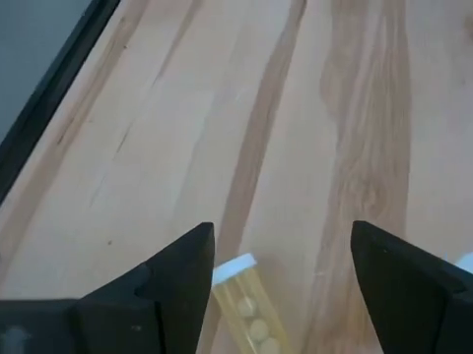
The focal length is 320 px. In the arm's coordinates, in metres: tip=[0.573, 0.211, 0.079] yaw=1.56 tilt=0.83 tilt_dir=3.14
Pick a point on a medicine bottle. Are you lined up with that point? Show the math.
Medicine bottle: at (248, 301)
Where the gripper would land if lowered straight down: (266, 271)
Gap right in the picture ~ -0.010 m
Gap up in the picture ~ -0.016 m
Picture right, in the arm's axes = (cos(yaw), sin(yaw)) = (cos(1.56), sin(1.56)) = (0.011, 1.000)
Picture up, in the arm's axes = (-sin(yaw), cos(yaw)) = (-1.000, 0.011)
Move = gap right * picture right + gap up * picture up = -0.010 * (0.011, 1.000) + (-0.016) * (-1.000, 0.011) = (0.016, -0.010) m
New position = tip + move = (0.573, 0.211) + (0.016, -0.010) = (0.589, 0.201) m
Length of the move = sqrt(0.016**2 + (-0.010)**2) = 0.019 m
Lined up (within 0.02 m)? 0.019 < 0.02, so yes
